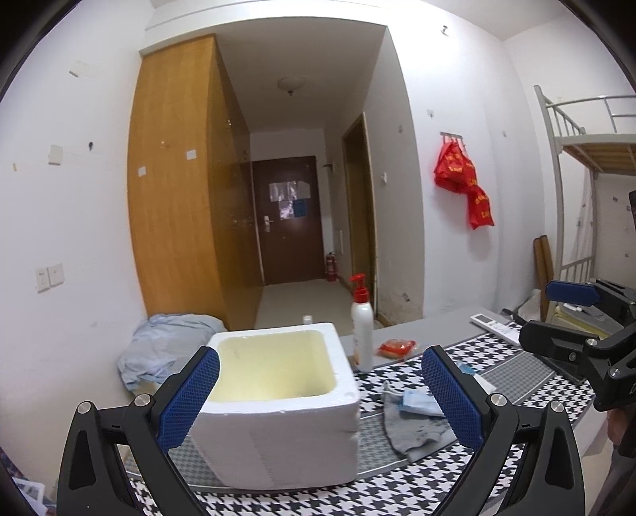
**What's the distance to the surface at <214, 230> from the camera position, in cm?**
137.2

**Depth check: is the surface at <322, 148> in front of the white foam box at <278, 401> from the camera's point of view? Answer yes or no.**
No.

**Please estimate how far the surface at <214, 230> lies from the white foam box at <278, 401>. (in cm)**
137.7

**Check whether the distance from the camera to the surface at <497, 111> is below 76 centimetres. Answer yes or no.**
No.

